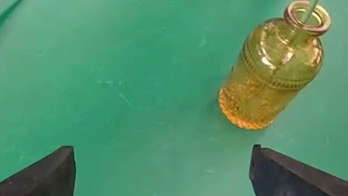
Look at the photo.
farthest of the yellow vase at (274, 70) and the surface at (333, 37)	The surface at (333, 37).
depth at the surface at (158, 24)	39.3 cm.
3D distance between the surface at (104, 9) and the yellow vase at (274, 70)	22.2 cm.
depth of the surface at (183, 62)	36.7 cm.
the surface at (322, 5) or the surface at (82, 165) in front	The surface at (82, 165).
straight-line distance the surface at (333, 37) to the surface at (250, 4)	11.2 cm.
